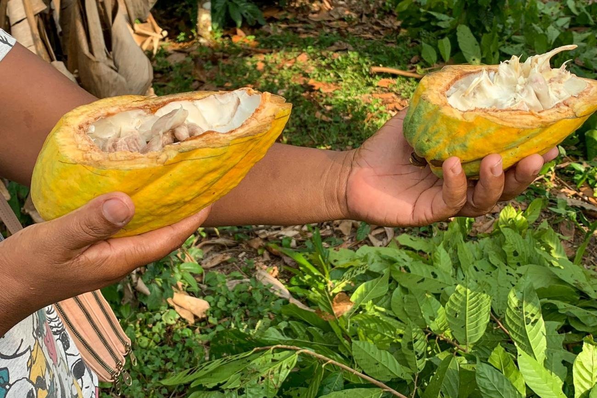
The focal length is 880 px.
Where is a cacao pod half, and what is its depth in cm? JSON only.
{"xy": [156, 153], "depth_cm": 51.3}
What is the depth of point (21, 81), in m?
0.585
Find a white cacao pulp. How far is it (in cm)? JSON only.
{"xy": [172, 122], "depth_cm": 55.0}
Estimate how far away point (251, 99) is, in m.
0.573
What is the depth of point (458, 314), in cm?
74.4
